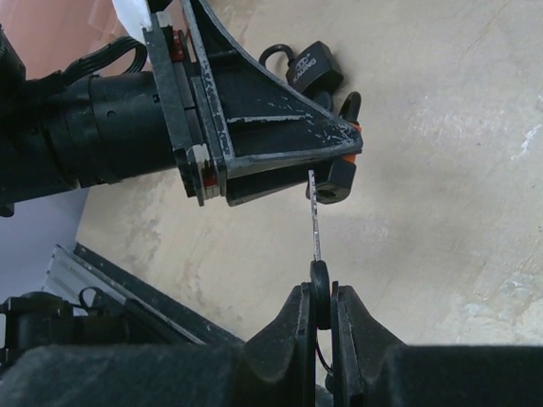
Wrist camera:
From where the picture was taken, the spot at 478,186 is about 28.9 centimetres away.
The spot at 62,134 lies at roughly 21.8 centimetres from the camera.
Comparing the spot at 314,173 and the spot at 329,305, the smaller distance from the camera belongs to the spot at 329,305.
